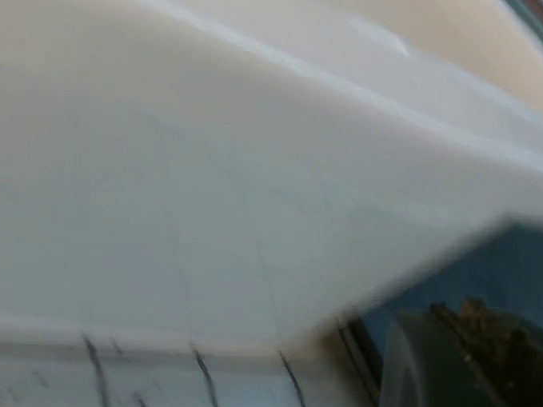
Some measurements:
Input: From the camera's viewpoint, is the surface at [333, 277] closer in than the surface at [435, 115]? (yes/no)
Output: no
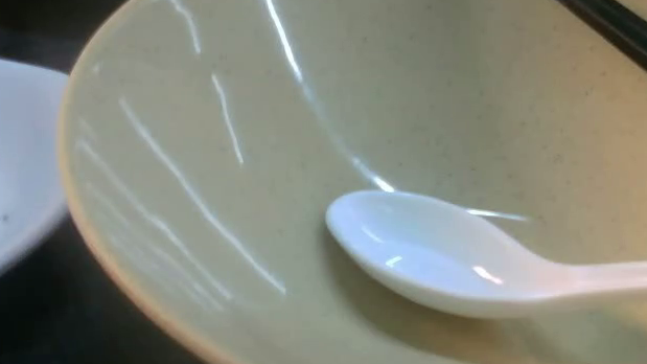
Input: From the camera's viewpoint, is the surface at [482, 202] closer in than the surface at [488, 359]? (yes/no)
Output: no
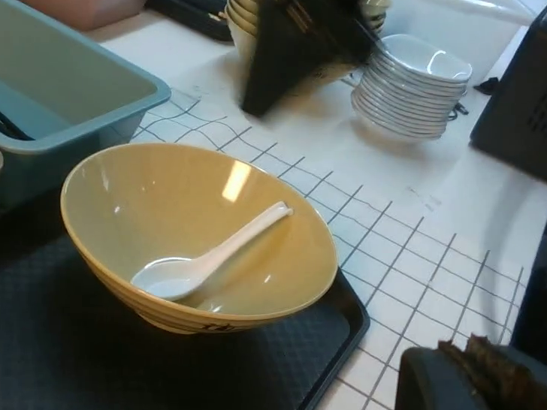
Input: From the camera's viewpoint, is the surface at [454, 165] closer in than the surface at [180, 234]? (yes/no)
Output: no
